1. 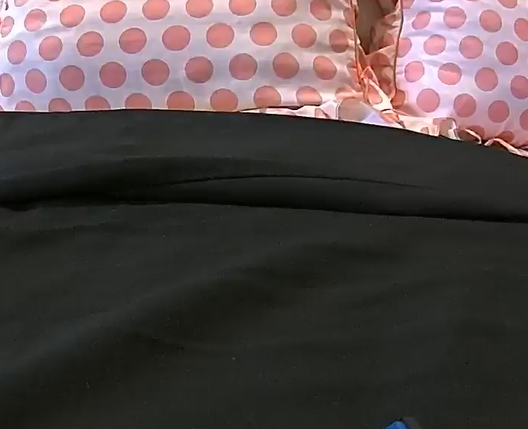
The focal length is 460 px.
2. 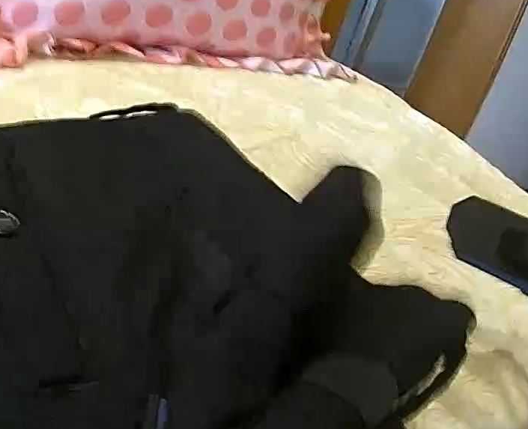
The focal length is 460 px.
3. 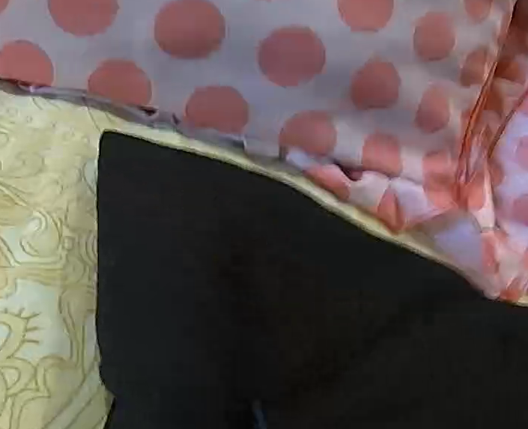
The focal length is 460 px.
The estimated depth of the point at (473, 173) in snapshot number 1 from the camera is twenty-eight centimetres.
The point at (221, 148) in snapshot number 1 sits twenty-seven centimetres from the camera.
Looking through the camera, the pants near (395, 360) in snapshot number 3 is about fourteen centimetres away.
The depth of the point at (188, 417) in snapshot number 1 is eleven centimetres.
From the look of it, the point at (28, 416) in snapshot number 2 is eleven centimetres from the camera.
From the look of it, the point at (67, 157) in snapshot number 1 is twenty-seven centimetres from the camera.
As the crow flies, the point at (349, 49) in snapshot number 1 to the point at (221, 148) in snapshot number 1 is thirty centimetres.
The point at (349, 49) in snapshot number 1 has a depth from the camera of forty-nine centimetres.
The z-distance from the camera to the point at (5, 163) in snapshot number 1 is twenty-seven centimetres.
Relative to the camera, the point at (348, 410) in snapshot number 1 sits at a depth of twelve centimetres.
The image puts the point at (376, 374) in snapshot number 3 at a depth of thirteen centimetres.
